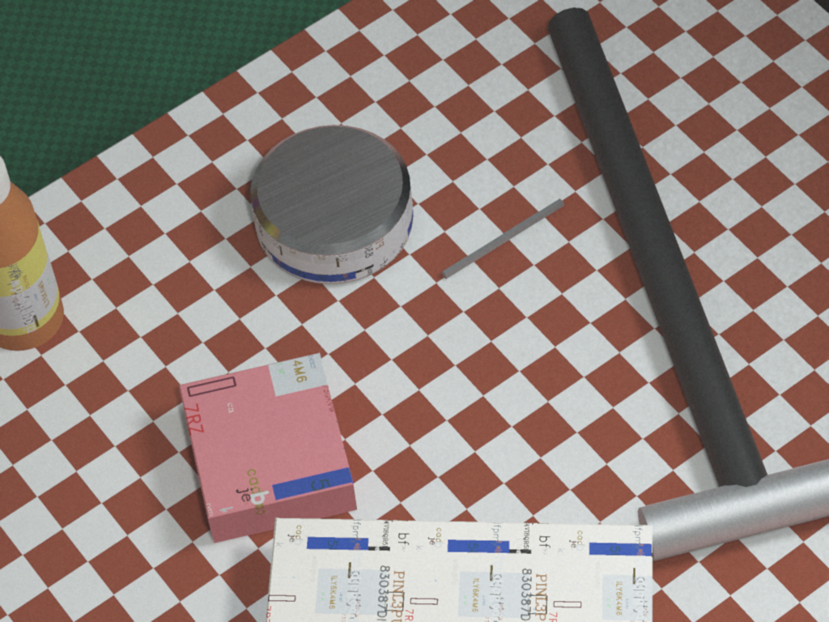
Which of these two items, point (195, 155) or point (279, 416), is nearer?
point (279, 416)

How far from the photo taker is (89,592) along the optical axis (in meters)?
1.25

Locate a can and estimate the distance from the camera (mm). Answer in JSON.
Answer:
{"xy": [332, 204], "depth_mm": 1334}

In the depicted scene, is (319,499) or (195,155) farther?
(195,155)

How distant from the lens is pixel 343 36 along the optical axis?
1441 mm

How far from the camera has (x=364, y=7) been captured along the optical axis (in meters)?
1.45

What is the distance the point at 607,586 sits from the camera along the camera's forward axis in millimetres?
1023

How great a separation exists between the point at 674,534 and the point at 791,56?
323 millimetres

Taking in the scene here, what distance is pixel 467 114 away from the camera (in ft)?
4.61

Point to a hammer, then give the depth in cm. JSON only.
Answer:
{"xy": [682, 330], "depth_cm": 129.1}

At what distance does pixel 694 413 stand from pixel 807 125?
20.5cm

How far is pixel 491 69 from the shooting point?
1423 mm

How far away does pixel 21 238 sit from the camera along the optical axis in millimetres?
1265

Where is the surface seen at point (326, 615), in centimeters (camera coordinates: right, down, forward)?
(-3.5, 12.2, 102.3)

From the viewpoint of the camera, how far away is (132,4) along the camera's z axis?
264.2 cm

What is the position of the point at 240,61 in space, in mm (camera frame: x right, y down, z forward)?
(-177, -254, 2591)

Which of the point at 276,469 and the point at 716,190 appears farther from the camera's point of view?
the point at 716,190

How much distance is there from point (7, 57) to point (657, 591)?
1.53 metres

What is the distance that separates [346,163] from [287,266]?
0.06 m
